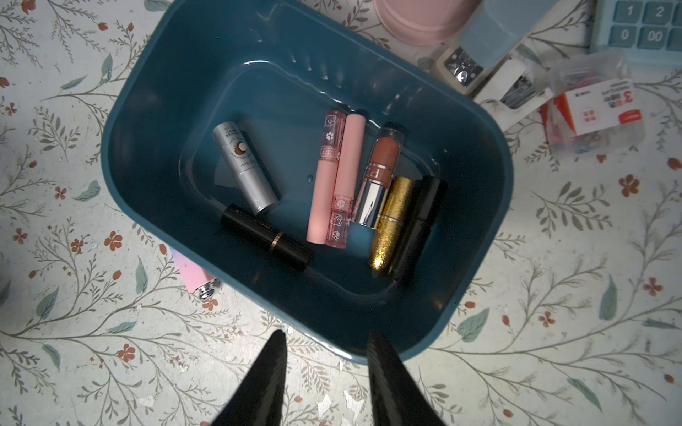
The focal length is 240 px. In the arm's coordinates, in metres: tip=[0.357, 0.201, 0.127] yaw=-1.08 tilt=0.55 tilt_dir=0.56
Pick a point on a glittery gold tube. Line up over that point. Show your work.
Glittery gold tube: pixel (391, 218)
Going straight down, the gripper lands at: (338, 283)
Gap right in the image ≈ 0.044 m
Gap up in the image ≈ 0.052 m
Image right, in the arm's axes = (cos(yaw), sin(yaw)) = (cos(-1.08), sin(-1.08)) = (0.471, -0.882)
Image up, in the arm's axes = (-sin(yaw), cos(yaw)) = (0.882, 0.471)
Move = gap right * image right + gap up * image up = 0.044 * (0.471, -0.882) + 0.052 * (0.882, 0.471) = (0.067, -0.014) m
Target = tip + move = (0.357, 0.201) + (0.067, -0.014) = (0.424, 0.187) m
Length of the move = sqrt(0.067^2 + (-0.014)^2) = 0.068 m
Lined up before the move (within 0.02 m)? 0.068 >= 0.02, so no
